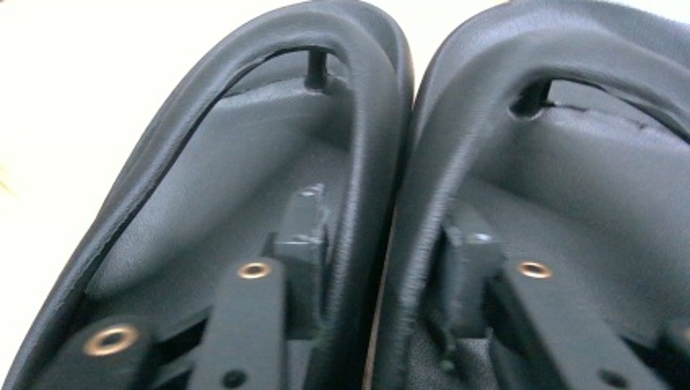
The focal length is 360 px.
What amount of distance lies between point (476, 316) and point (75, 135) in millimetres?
232

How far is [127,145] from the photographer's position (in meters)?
0.19

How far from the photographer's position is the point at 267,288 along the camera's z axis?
0.06 metres

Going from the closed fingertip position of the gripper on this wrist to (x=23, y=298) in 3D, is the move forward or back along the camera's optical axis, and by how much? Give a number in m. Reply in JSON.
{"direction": "forward", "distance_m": 0.044}

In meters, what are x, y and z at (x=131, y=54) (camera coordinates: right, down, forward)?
(-0.141, -0.093, 0.232)

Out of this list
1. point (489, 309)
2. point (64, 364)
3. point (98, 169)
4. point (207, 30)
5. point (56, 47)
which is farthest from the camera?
point (56, 47)

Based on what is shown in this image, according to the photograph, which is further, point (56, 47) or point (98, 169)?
point (56, 47)

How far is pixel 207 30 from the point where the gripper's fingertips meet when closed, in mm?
189

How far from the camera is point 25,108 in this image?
22.4cm

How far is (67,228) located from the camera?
0.17 meters

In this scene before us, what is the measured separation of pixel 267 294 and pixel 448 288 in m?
0.04

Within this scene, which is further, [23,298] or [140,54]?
[140,54]

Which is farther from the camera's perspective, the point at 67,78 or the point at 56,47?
the point at 56,47

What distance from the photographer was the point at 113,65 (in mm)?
229

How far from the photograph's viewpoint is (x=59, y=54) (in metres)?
0.25

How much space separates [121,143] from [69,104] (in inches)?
2.42

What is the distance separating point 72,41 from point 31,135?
8.7 centimetres

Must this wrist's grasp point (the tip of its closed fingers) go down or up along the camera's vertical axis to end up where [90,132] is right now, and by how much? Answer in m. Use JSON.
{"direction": "up", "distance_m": 0.042}

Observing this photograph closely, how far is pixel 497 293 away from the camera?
68 mm

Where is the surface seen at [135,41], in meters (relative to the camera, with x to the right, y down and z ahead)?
(-0.141, -0.104, 0.237)

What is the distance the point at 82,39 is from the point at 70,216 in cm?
15.4

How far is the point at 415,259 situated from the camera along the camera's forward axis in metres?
0.08

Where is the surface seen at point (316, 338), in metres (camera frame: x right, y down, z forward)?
(-0.006, 0.031, 0.076)

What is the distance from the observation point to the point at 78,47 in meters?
0.25

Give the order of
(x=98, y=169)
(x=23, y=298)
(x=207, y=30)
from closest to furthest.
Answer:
1. (x=23, y=298)
2. (x=98, y=169)
3. (x=207, y=30)

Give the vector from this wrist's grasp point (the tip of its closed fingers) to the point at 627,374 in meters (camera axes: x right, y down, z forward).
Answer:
(0.029, 0.018, -0.065)

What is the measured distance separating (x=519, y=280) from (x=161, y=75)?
22.5 cm
